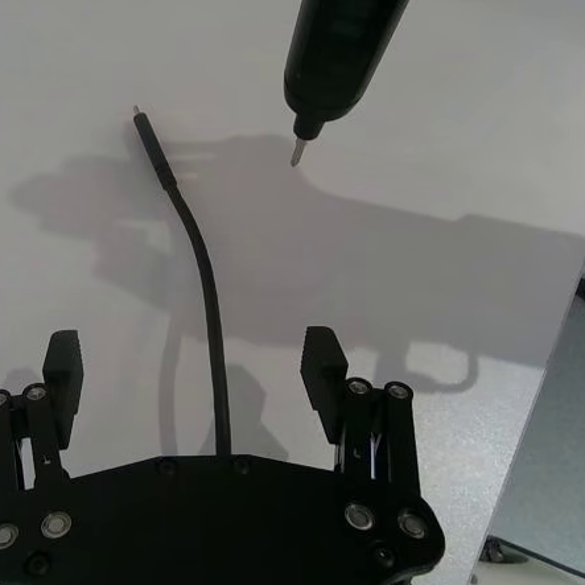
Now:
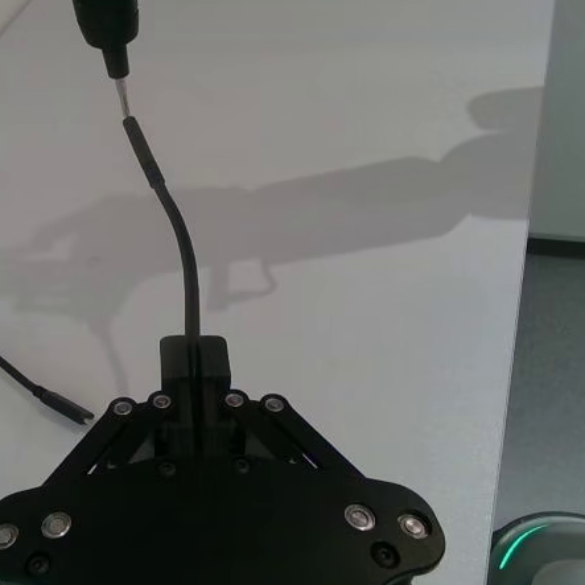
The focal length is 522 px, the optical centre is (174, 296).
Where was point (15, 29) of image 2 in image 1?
out of view
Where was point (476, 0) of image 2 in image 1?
out of view
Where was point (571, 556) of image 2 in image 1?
hidden
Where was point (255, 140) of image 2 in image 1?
[270, 60]
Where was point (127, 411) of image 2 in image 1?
on the gripper
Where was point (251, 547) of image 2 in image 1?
on the gripper
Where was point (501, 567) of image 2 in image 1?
hidden
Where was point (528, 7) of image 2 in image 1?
out of view
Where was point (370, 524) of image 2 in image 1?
on the gripper
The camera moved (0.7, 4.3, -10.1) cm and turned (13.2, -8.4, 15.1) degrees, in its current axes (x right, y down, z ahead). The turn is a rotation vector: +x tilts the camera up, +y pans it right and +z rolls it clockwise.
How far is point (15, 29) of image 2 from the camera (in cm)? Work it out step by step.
Same point in image 1: out of view, so can't triangulate
Estimated depth ≈ 61.4 cm
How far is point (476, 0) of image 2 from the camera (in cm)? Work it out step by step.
Same point in image 1: out of view, so can't triangulate
Estimated depth ≈ 49.6 cm
